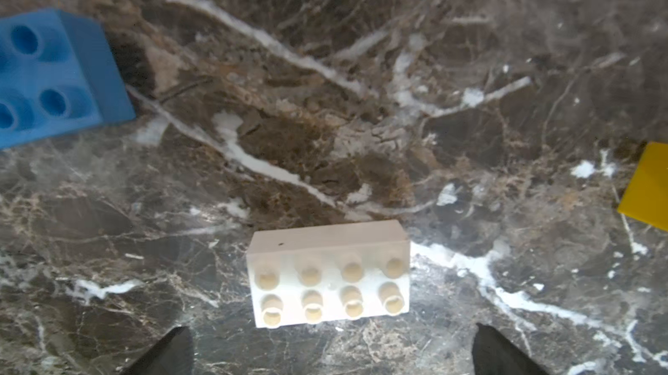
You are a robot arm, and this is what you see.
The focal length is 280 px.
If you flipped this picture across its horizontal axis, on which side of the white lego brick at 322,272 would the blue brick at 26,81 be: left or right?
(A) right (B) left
(B) left
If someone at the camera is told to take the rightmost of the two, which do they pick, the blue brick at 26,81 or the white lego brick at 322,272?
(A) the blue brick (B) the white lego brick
(B) the white lego brick
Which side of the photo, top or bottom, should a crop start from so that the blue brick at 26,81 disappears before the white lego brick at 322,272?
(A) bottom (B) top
(B) top
